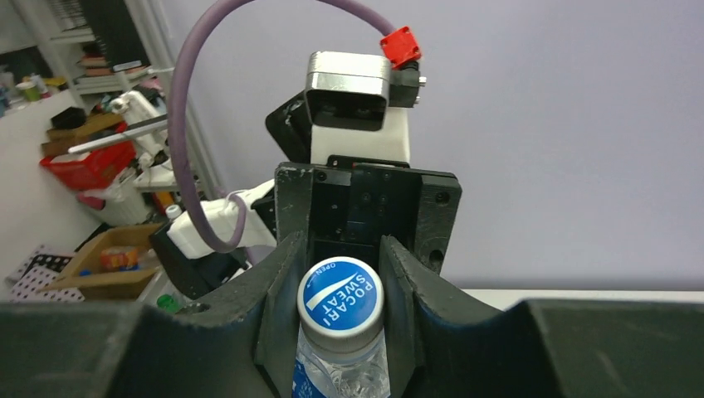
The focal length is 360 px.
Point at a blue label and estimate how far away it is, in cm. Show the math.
Pixel: (340, 289)
Opposite edges: (303, 295), (376, 295)
Span in the image = 376 - 303 = 73 px
Actual span ≈ 2.4 cm
Distance from the camera = focal length * actual span / span in the image = 360 * 2.4 / 73 = 11.8 cm
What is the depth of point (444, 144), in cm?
61.9
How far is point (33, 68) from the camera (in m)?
2.367
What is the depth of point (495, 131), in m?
0.595
